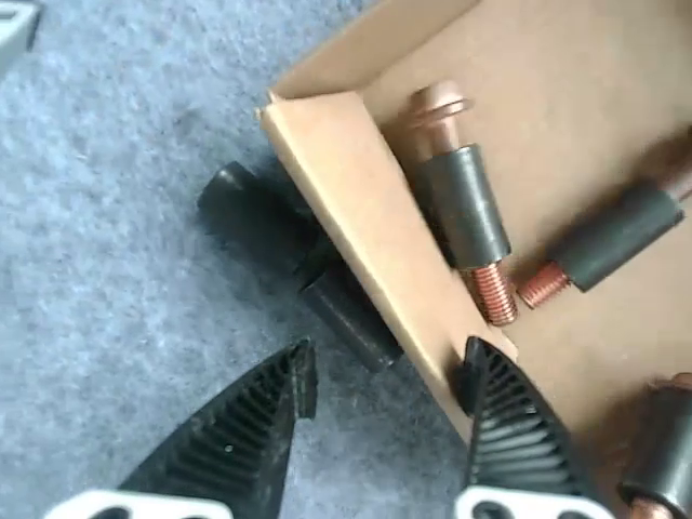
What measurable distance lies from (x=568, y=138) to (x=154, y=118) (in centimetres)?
12.1

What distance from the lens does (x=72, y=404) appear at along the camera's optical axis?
139mm

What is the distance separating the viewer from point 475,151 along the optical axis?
0.438ft

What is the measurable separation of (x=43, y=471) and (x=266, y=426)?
0.090 meters

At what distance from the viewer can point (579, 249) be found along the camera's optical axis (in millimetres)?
139

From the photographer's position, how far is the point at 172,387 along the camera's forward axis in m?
0.142

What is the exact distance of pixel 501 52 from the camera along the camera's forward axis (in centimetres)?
14.4

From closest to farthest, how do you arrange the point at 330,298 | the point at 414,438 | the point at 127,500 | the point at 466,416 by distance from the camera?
the point at 127,500 → the point at 466,416 → the point at 330,298 → the point at 414,438

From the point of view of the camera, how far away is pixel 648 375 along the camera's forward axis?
0.159 meters

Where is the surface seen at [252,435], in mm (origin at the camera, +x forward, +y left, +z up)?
(92, 20, -33)

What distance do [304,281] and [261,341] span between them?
0.078 ft

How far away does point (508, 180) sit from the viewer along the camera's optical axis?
0.486ft

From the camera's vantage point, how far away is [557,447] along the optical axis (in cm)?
8.8

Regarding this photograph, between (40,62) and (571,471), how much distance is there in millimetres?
160

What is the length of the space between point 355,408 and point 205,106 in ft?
0.325

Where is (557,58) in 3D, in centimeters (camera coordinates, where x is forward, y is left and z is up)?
(14.5, -5.9, 6.0)

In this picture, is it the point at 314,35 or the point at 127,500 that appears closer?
the point at 127,500

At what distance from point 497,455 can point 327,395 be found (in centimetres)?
7.2

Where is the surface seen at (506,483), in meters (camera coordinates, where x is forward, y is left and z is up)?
(0.080, -0.024, -0.036)

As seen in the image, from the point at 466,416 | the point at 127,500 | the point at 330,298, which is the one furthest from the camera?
the point at 330,298

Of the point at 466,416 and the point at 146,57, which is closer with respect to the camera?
the point at 466,416

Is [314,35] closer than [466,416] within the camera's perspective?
No

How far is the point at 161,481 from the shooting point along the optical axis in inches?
3.10
